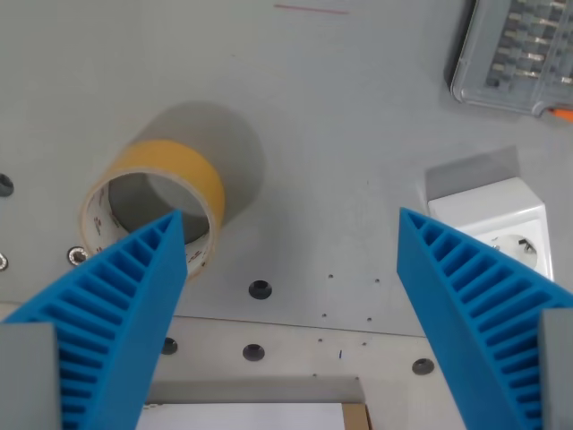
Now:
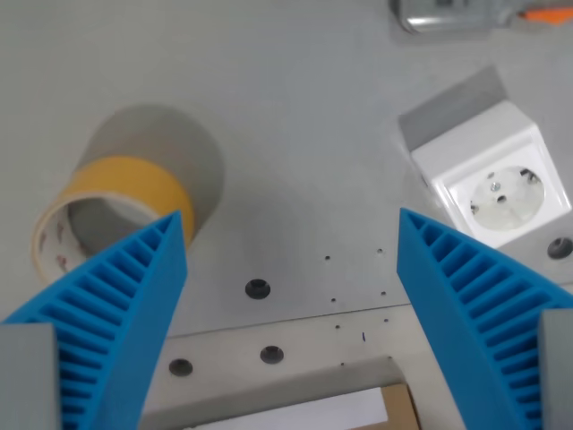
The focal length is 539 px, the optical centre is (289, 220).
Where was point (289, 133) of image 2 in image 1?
[330, 159]
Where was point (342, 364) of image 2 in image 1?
[314, 375]
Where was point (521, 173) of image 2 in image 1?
[519, 242]
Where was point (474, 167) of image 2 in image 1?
[486, 227]
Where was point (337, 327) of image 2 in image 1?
[320, 340]
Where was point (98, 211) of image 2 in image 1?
[138, 185]
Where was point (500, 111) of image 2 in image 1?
[512, 186]
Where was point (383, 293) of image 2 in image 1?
[369, 319]
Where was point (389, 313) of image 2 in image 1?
[369, 338]
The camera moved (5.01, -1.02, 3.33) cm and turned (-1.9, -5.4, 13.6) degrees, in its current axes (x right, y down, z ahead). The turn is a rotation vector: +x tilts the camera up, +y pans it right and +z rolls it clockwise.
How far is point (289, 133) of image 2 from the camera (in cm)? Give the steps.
Same point in image 1: (330, 159)
Lens distortion: small
Without the rotation = (330, 159) rotated by (1.9, 5.4, -13.6) degrees = (363, 126)
Shift in x = 363 - 289 = 74 px
Pixels from centre = 363 - 289 = 74 px
Depth = (focal length * move right - pixels from centre * move ahead) / shift = (539 * 5.01 - 74 * 3.33) / 74 = (2700.39 - 246.42) / 74 = 2453.97 / 74 = 33.2 cm
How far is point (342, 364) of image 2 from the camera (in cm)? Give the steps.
Same point in image 1: (314, 375)
Lens distortion: small
Without the rotation = (314, 375) rotated by (1.9, 5.4, -13.6) degrees = (398, 341)
Shift in x = 398 - 342 = 56 px
Pixels from centre = 398 - 289 = 109 px
Depth = (focal length * move right - pixels from centre * move ahead) / shift = (539 * 5.01 - 109 * 3.33) / 56 = (2700.39 - 362.97) / 56 = 2337.42 / 56 = 41.7 cm
